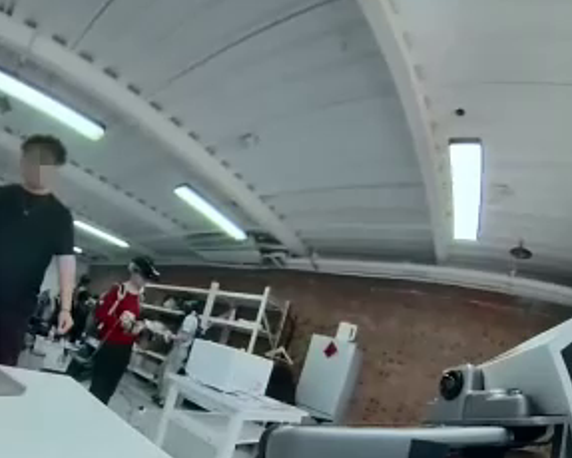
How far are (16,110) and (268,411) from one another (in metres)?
3.948

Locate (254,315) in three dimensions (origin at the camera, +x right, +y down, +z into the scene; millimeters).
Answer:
(-460, 1345, 4711)

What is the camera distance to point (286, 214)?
4.237m

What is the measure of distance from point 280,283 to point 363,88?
3.209m

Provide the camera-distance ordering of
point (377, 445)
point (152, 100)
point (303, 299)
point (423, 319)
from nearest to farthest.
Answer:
point (377, 445) < point (152, 100) < point (423, 319) < point (303, 299)

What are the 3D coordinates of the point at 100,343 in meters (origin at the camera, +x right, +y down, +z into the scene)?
(-1.364, 0.811, 1.853)

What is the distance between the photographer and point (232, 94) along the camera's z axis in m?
2.537

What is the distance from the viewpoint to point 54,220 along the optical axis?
1.259 m

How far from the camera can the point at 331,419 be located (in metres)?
3.010

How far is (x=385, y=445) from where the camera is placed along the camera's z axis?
0.103 m

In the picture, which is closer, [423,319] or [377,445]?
[377,445]

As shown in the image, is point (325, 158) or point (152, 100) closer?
point (152, 100)

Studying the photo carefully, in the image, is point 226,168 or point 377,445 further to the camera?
point 226,168

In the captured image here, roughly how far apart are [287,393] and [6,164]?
540.4cm

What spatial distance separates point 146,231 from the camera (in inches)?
215.34

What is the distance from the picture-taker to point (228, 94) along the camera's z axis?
2547 mm

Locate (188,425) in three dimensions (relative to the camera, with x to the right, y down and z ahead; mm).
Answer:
(-502, 1113, 1420)

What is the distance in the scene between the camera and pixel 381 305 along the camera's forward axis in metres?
4.100

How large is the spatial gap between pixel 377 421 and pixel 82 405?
12.297 ft

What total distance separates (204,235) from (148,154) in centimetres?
208.8

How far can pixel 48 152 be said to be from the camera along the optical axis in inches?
49.17

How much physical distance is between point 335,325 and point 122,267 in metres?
4.080

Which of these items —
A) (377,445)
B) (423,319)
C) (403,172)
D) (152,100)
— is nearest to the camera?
(377,445)
